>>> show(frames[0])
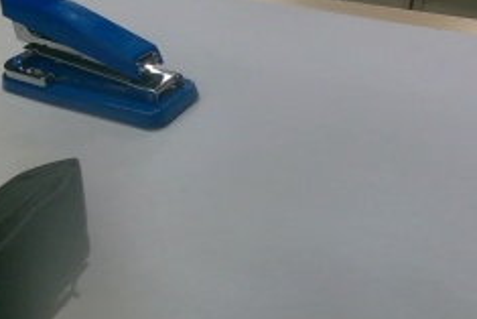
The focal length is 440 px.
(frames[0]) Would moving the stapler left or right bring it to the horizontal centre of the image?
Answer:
right
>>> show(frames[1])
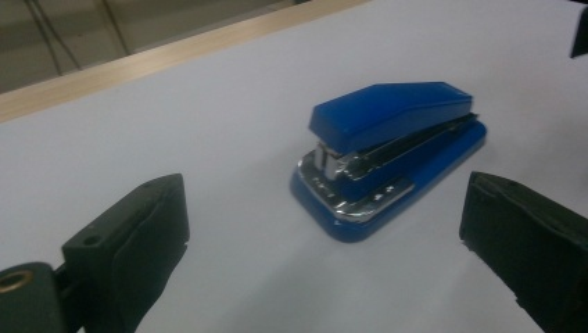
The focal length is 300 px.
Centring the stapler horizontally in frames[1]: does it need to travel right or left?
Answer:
left
